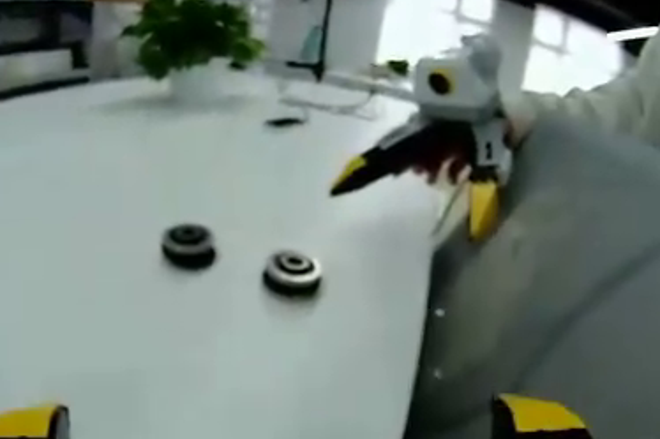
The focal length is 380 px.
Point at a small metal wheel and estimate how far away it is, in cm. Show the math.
Pixel: (187, 242)
Opposite edges: (163, 246), (214, 246)
Apparent size = 214 - 163 = 51 px
Real size: about 3.9 cm
Distance from the camera = focal length * real size / apparent size = 380 * 3.9 / 51 = 29.1 cm
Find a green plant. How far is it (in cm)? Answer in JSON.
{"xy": [187, 30], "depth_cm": 76.3}
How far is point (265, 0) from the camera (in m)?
4.08
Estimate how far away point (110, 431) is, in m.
0.15
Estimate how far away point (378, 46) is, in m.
4.55
